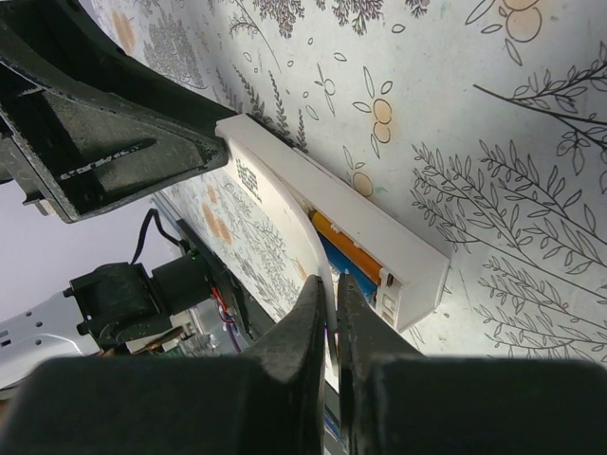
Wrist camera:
How far is the surface at (x=242, y=304) from the surface at (x=190, y=222)?
A) 3.6cm B) 15.4cm C) 1.8cm D) 7.4cm
B
From where the camera is, is the surface at (x=382, y=65) the more distant one compared to the surface at (x=242, y=304)?
A) Yes B) No
B
For this image, is the camera closer to the surface at (x=144, y=22) or not, when compared with the surface at (x=362, y=40)?
A) Yes B) No
B
Tell me the distance from the camera to the surface at (x=126, y=165).
A) 21.6cm B) 15.3cm C) 7.7cm D) 10.9cm
A
Estimate depth: the surface at (x=190, y=222).
A) 55.1cm B) 100.0cm
A
Tell me the distance from the camera to the surface at (x=243, y=211).
A) 67.7cm B) 33.3cm
B
The surface at (x=382, y=65) is how far from the surface at (x=243, y=211)?
A) 21.6cm B) 11.6cm
A
